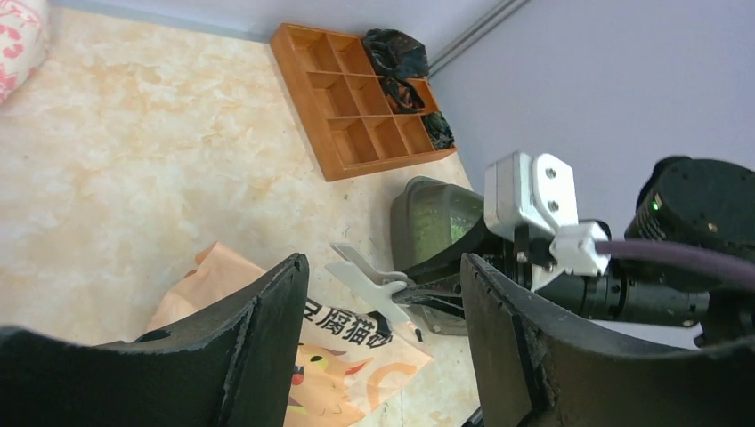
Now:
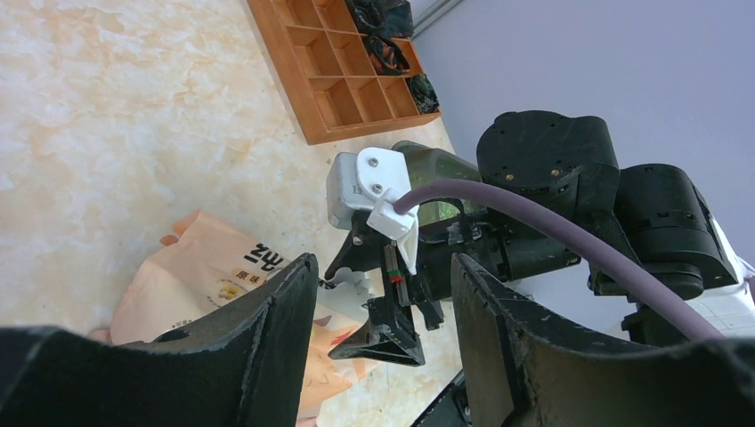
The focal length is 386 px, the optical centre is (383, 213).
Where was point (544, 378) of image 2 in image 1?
on the gripper
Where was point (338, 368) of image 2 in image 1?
[352, 398]
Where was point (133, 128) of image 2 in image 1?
[164, 169]
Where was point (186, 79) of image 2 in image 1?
[214, 123]
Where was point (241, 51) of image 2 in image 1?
[265, 95]
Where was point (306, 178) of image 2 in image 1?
[324, 213]
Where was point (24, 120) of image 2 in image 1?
[71, 164]
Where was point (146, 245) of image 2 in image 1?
[171, 278]
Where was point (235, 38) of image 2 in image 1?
[260, 84]
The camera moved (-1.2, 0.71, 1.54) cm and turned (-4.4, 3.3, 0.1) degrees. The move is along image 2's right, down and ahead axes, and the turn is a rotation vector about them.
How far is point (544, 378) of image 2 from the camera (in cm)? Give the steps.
Same point in image 1: it moves with the camera, so can't triangulate
Estimated depth ≈ 6.3 cm
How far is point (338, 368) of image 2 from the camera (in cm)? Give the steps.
Same point in image 1: (352, 398)
Lens distortion: small
Corrected for the turn = (352, 398) rotated by (4.4, -3.3, -0.1) degrees = (331, 364)
Disparity in x = 331 - 338 = -7 px, too small to triangulate
Estimated depth ≈ 38.9 cm
